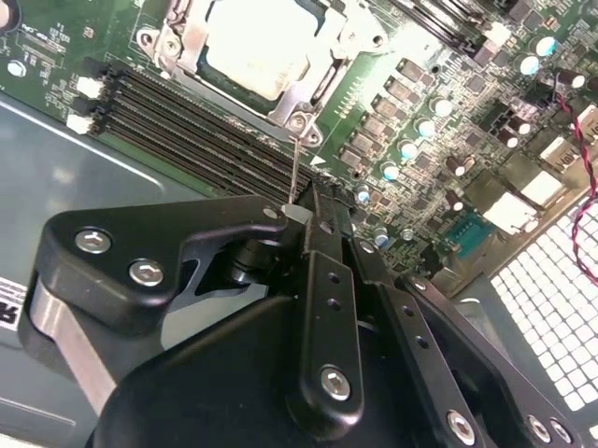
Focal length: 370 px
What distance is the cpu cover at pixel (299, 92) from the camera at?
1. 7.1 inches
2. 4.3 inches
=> 1.
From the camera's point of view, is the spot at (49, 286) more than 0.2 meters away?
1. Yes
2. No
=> 2.
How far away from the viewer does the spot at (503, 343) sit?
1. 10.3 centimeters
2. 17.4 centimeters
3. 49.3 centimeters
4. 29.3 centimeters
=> 2.
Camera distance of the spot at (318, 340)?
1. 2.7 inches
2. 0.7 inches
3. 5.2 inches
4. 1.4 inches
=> 1.
